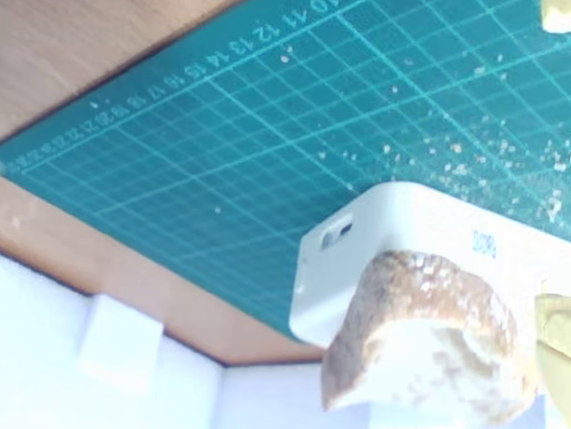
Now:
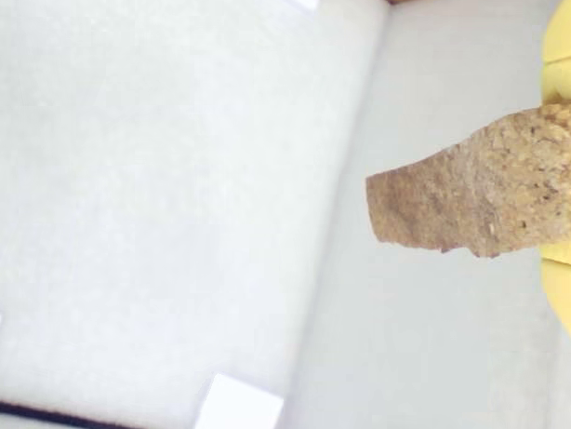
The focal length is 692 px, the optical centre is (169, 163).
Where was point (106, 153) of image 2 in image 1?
out of view
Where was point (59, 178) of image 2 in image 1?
out of view
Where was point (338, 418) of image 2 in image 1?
out of view
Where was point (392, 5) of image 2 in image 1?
[225, 368]
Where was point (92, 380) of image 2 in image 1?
out of view
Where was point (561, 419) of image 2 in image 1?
out of view
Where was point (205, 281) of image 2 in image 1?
out of view
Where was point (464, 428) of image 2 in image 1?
out of view
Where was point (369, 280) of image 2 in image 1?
out of view
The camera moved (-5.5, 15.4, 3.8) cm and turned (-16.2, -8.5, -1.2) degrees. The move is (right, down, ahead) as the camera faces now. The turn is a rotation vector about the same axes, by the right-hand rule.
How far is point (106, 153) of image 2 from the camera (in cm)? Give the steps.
Same point in image 1: out of view, so can't triangulate
Estimated depth: about 51.8 cm
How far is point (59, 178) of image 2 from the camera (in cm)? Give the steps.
Same point in image 1: out of view, so can't triangulate
Estimated depth: about 50.0 cm
